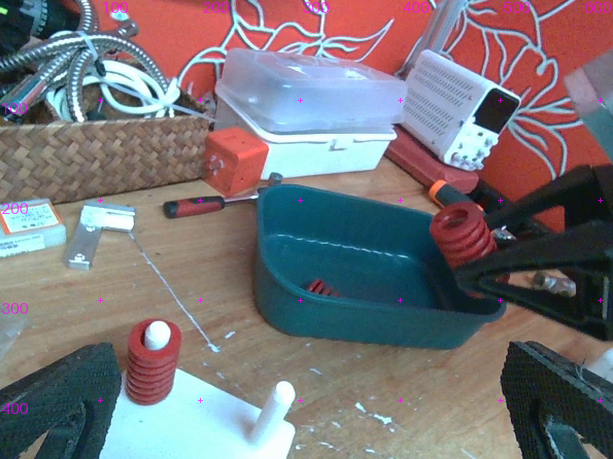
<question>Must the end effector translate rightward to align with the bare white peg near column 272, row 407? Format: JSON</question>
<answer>{"answer": false}</answer>
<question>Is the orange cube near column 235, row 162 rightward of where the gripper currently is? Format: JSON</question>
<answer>{"answer": false}</answer>
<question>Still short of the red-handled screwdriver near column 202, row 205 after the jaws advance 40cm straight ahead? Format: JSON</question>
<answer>{"answer": false}</answer>
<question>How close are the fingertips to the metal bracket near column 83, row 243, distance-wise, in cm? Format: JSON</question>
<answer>{"answer_cm": 32.0}</answer>
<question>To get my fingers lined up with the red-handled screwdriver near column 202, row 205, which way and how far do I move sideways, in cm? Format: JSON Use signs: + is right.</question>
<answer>{"right_cm": -11.7}</answer>
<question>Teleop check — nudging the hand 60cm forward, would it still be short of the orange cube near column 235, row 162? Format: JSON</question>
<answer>{"answer": false}</answer>
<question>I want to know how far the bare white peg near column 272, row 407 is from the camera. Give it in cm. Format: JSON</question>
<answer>{"answer_cm": 22.6}</answer>
